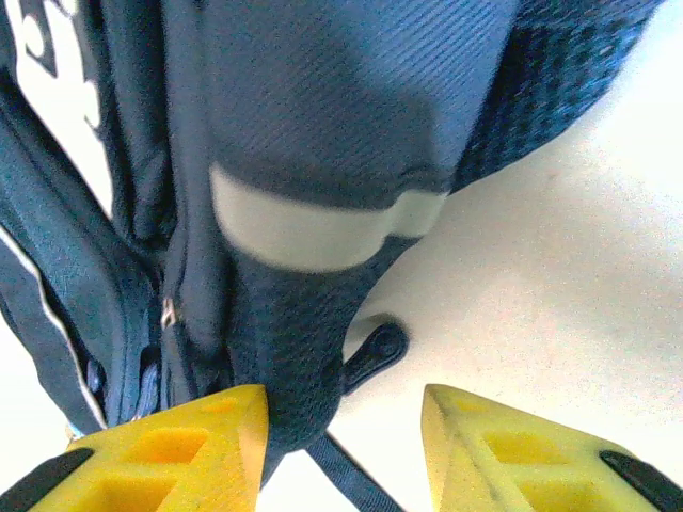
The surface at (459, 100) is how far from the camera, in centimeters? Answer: The surface at (459, 100) sits about 6.9 cm away.
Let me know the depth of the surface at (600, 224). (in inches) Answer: 3.8 in from the camera.
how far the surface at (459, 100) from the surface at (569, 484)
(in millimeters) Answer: It's about 60 mm.
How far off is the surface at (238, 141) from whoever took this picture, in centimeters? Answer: It's 7.0 cm away.
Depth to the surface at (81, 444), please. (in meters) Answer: The depth is 0.066 m.
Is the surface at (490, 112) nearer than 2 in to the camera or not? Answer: no
